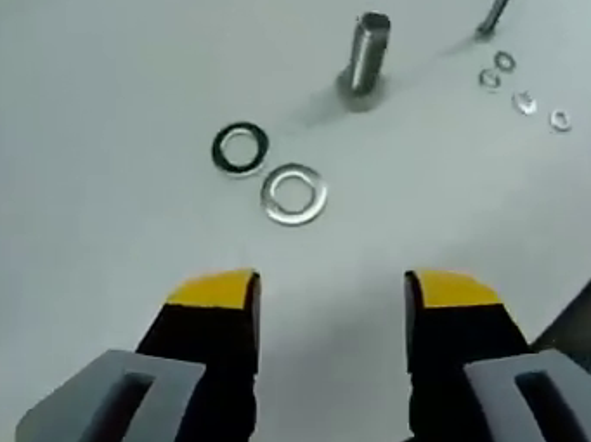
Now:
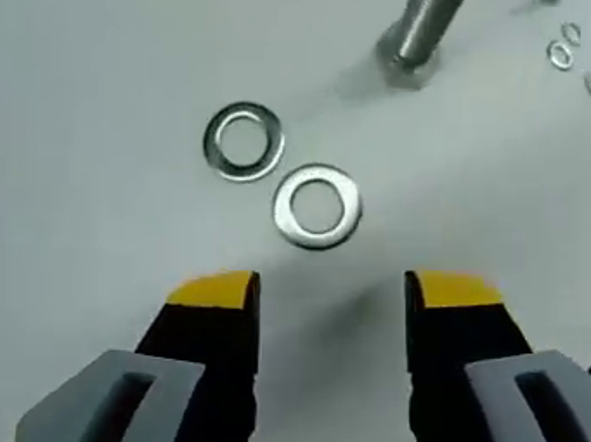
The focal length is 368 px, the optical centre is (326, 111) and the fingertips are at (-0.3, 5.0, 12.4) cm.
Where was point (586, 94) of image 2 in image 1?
[515, 111]
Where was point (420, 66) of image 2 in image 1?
[367, 94]
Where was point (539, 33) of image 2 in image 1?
[473, 63]
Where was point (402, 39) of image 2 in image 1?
[353, 74]
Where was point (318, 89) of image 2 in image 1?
[294, 109]
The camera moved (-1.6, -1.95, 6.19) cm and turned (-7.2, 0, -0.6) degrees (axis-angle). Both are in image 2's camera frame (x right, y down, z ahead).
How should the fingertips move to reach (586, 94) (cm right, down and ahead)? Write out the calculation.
In image 1: (515, 111)
Lens distortion: too large to triangulate
Depth ≈ 17.5 cm
Right of the camera ≈ 15.1 cm
Down from the camera ≈ -1.0 cm
Offset = (right, down, depth) - fingertips = (15.1, -1.0, 17.5) - (-0.3, 5.0, 12.4) = (15.4, -6.0, 5.1) cm
Between the fingers? no
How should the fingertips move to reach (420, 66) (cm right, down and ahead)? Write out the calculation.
In image 1: (367, 94)
Lens distortion: small
Corrected for the turn = (367, 94) rotated by (7.2, 0, 0.6) degrees = (368, 48)
Shift in x = 368 - 420 = -52 px
Pixels from centre = 368 - 326 = 42 px
Depth = (focal length × move right - pixels from centre × move ahead) / shift = (368 × (-1.6) - 42 × 6.19) / (-52) = (-588.8 - 259.98) / (-52) = -848.78 / (-52) = 16.3 cm
Right of the camera = (x - centre x) × depth / focal length = (420 - 326) × 16.3 / 368 = 4.2 cm
Down from the camera = (y - centre y) × depth / focal length = (66 - 111) × 16.3 / 368 = -2.0 cm
Offset = (right, down, depth) - fingertips = (4.2, -2.0, 16.3) - (-0.3, 5.0, 12.4) = (4.5, -7.0, 3.9) cm
Between the fingers? no
